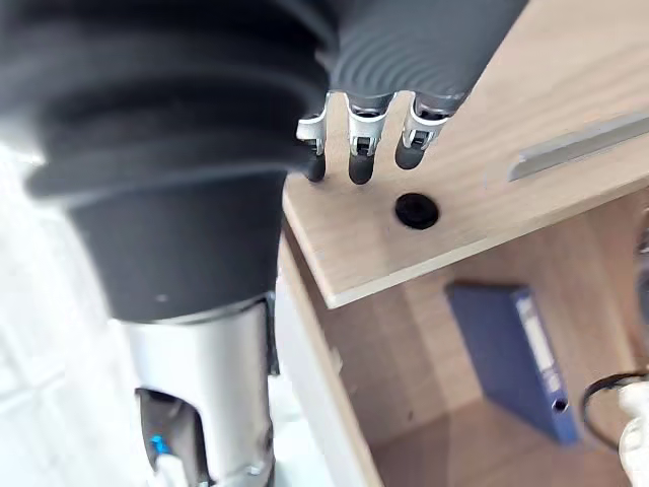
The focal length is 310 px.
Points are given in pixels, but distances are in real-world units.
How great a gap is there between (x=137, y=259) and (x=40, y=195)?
0.063ft

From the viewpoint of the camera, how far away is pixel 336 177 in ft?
0.610

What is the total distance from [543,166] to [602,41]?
12.3 cm

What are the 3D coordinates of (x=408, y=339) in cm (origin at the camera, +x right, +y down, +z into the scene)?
(15.3, 13.8, 50.3)

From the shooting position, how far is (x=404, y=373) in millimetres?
499

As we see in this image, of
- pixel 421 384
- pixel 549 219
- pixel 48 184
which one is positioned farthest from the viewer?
pixel 421 384

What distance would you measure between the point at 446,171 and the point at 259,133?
166 mm

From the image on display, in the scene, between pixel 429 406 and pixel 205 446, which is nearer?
pixel 205 446

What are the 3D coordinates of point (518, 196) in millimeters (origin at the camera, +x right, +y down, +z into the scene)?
(118, -34, 178)

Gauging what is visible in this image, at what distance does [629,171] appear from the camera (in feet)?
0.567

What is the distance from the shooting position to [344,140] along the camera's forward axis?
0.185m

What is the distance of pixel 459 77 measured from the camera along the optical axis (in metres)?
0.090

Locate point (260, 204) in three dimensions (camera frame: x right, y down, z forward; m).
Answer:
(-0.011, -0.010, 0.062)

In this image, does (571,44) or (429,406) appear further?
(429,406)

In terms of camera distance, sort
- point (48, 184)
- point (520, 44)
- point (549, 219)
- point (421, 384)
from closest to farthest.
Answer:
point (48, 184) → point (549, 219) → point (520, 44) → point (421, 384)

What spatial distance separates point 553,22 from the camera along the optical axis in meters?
0.229

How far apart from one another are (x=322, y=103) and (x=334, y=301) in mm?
114

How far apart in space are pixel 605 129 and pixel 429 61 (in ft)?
0.586

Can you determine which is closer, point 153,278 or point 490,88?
point 153,278

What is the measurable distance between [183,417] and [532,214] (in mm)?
192

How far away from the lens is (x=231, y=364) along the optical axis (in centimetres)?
6.7

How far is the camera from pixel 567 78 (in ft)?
0.671

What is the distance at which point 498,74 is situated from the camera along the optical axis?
20.7cm
